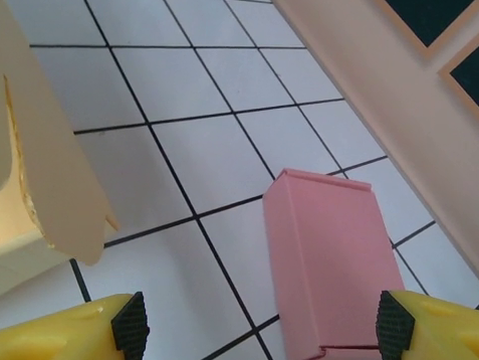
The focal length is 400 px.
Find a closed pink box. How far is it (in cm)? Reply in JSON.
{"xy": [329, 260], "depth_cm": 31.1}
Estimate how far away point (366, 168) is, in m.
0.480
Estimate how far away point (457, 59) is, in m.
0.472
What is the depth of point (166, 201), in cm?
32.3
